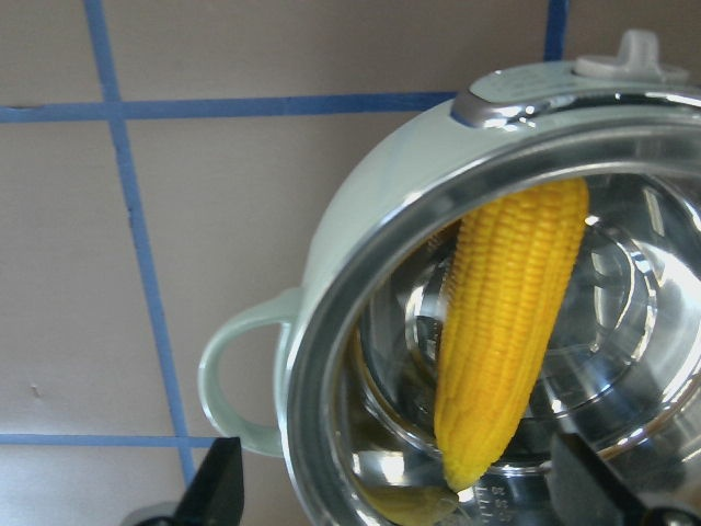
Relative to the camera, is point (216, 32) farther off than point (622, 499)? yep
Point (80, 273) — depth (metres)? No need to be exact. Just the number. 0.33
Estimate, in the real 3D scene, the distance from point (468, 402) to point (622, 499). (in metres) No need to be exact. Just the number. 0.13
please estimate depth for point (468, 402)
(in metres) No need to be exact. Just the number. 0.24
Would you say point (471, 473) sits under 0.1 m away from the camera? nope
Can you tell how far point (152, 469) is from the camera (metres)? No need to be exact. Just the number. 0.39
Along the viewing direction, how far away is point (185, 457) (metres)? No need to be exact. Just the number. 0.38
